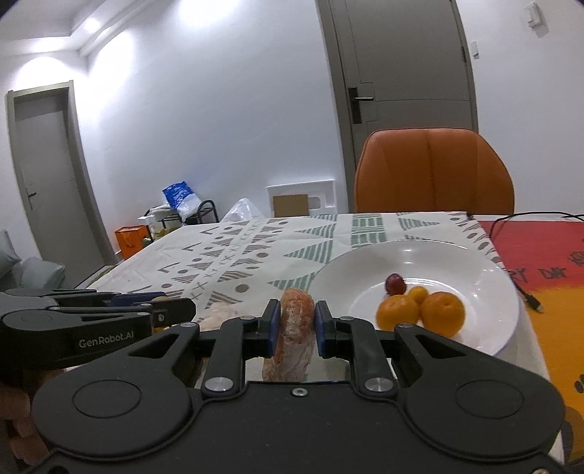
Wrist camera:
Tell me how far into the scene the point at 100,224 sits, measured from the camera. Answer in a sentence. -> Relative to the camera, the point at 100,224 sits at a depth of 221 cm.
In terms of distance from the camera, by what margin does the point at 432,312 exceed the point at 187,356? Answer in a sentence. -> The extra depth of the point at 432,312 over the point at 187,356 is 13 cm.
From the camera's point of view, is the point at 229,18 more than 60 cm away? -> Yes
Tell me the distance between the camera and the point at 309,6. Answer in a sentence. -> In this image, the depth of the point at 309,6 is roughly 124 cm.
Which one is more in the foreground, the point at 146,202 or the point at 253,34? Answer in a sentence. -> The nearer to the camera, of the point at 146,202 and the point at 253,34, is the point at 253,34.
